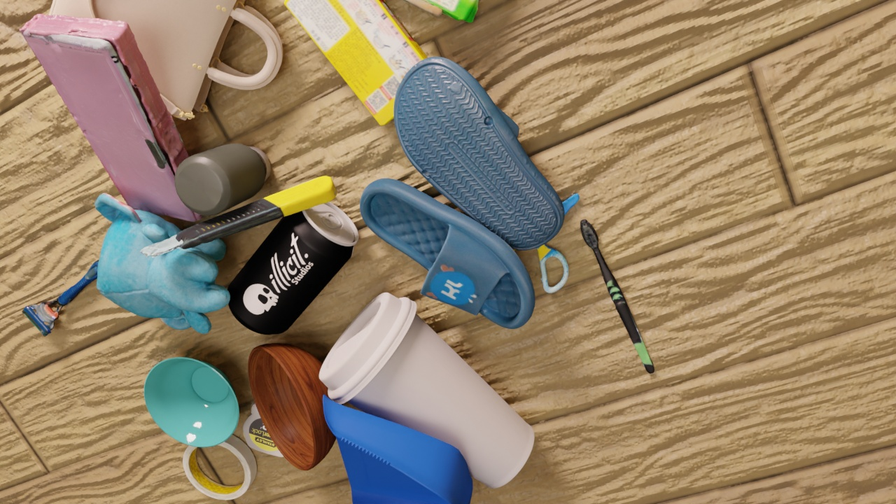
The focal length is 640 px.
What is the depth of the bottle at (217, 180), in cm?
64.7
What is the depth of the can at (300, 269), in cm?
68.4
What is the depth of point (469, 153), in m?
0.59
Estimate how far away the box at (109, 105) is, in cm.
62.8
